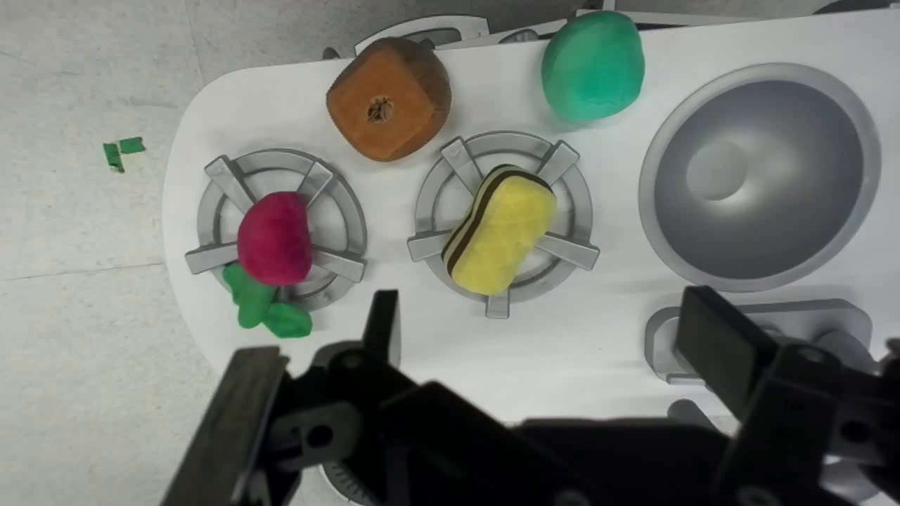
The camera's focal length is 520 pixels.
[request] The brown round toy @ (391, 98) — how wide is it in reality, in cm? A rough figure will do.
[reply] 9 centimetres
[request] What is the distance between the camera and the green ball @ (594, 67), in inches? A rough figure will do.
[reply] 13 inches
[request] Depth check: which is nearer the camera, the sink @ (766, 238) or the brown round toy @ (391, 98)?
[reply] The brown round toy
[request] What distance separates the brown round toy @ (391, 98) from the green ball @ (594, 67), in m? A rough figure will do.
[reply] 0.13 metres
